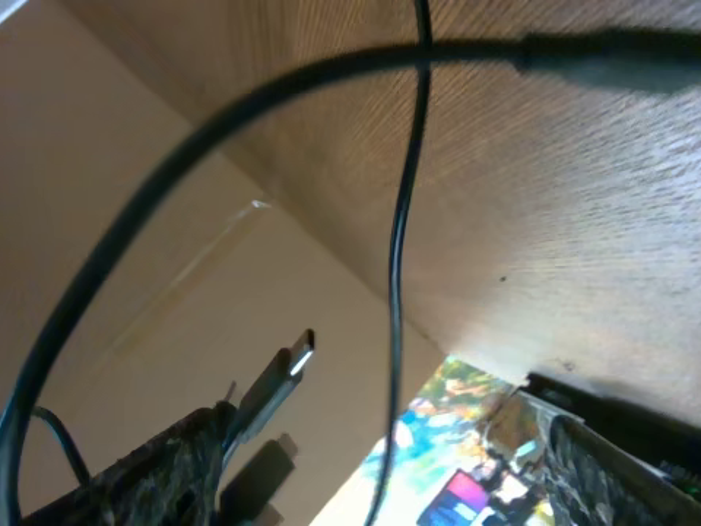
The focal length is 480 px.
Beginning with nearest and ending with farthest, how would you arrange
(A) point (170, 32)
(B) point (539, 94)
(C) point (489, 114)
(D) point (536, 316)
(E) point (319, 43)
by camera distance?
(B) point (539, 94)
(C) point (489, 114)
(E) point (319, 43)
(D) point (536, 316)
(A) point (170, 32)

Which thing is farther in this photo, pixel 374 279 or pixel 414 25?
pixel 374 279

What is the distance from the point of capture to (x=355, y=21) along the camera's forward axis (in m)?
0.181

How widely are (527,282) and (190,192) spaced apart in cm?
58.6

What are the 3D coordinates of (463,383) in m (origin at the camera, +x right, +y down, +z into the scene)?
(0.615, 0.652, 2.528)

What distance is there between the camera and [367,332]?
768 mm

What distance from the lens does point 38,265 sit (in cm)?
69.4

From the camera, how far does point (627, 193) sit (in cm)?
14.3

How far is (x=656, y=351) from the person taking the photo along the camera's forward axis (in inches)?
8.46

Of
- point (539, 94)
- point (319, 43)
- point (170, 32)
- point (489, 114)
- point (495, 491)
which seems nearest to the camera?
point (539, 94)

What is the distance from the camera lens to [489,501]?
2.051 metres

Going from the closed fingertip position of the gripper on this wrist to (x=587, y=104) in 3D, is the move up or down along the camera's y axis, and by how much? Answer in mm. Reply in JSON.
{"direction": "up", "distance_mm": 79}

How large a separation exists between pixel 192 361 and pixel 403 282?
364 mm

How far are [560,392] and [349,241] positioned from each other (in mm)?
292

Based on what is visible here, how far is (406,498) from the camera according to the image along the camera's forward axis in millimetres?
2238

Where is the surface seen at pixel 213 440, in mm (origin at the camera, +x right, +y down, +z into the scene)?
(-26, 34, 94)

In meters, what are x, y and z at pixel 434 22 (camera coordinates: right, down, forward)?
(0.027, -0.076, 0.148)

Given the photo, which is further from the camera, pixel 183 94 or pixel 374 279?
pixel 374 279

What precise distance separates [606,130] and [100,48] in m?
0.776

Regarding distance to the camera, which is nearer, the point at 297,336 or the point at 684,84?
the point at 684,84

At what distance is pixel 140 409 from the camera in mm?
713

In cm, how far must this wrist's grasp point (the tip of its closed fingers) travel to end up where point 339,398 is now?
68.8

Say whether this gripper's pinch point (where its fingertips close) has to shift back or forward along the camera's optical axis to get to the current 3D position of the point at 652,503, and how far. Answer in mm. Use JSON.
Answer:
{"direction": "back", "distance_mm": 37}

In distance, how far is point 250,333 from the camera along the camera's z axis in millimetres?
739

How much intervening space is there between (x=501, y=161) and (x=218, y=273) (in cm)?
61.0

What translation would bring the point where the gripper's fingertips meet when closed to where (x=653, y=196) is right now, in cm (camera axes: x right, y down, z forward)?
(8.4, -5.5, 4.1)

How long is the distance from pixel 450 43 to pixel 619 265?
4.24 inches
